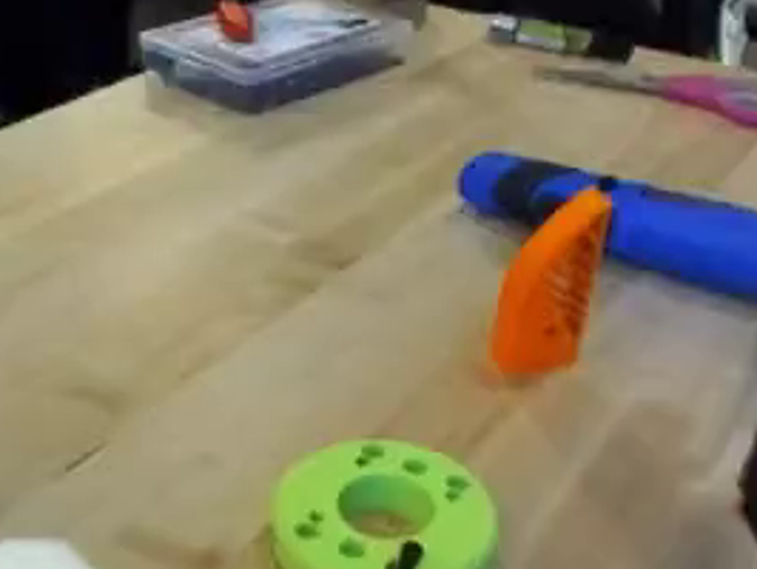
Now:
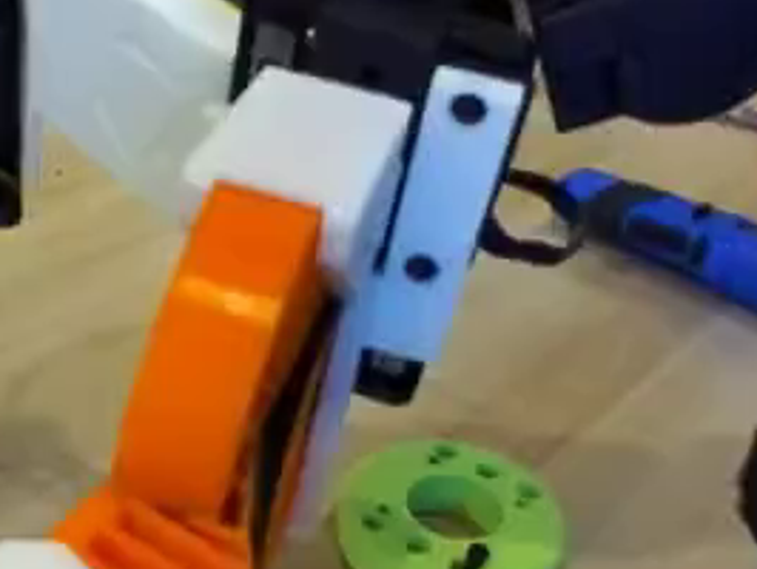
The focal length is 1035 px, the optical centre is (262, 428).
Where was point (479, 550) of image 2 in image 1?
[413, 547]
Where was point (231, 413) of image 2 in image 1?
moved
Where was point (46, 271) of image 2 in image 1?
out of view
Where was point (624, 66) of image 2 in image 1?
moved
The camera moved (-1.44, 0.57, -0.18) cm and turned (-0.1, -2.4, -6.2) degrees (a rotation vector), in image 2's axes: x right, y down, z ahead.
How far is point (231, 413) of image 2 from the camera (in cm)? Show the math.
Match in image 1: it moved, so can't triangulate
Depth by eye ≈ 13.7 cm
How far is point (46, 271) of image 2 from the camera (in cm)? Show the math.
Match in image 1: out of view, so can't triangulate
Depth by eye ≈ 56.5 cm
